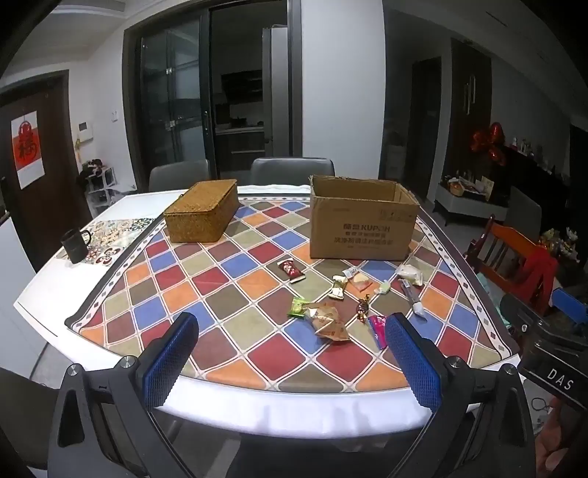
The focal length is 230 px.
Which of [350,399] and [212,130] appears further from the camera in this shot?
[212,130]

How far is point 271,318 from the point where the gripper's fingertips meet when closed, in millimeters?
263

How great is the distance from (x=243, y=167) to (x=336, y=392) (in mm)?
3660

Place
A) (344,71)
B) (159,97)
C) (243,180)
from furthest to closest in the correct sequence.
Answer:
(243,180) > (159,97) > (344,71)

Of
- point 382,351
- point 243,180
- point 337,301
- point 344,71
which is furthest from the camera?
point 243,180

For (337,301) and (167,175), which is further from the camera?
(167,175)

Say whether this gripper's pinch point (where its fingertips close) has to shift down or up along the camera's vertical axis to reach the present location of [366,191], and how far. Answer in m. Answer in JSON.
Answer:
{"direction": "up", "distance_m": 0.186}

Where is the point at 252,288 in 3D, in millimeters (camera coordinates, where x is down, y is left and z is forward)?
(76, 76, 439)

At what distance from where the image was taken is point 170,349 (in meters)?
0.075

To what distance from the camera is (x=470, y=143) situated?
5.993ft

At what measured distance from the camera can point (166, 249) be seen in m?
0.554

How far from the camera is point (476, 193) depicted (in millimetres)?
1852

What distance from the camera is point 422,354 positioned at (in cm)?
7.0

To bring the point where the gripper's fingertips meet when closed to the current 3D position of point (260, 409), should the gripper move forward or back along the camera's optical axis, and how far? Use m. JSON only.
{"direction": "forward", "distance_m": 0.115}

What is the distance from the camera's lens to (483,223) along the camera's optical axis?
6.981 feet

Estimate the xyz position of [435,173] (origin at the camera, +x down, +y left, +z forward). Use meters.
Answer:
(-0.967, -1.828, 2.331)

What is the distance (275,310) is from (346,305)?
0.130m

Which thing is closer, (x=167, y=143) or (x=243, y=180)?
(x=167, y=143)

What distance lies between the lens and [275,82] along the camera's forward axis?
138.9 centimetres

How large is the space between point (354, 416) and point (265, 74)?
6.625 feet

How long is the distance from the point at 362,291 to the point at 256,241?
0.297 metres

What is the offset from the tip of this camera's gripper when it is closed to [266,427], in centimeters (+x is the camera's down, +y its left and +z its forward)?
(19.2, 3.2, 9.2)

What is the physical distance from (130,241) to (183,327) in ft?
2.290

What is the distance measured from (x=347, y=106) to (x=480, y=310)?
1.486 metres

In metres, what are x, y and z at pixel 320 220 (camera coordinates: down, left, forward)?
(-0.059, -0.059, 0.452)

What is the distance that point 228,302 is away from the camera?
40.8cm

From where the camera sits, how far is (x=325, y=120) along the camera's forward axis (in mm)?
1387
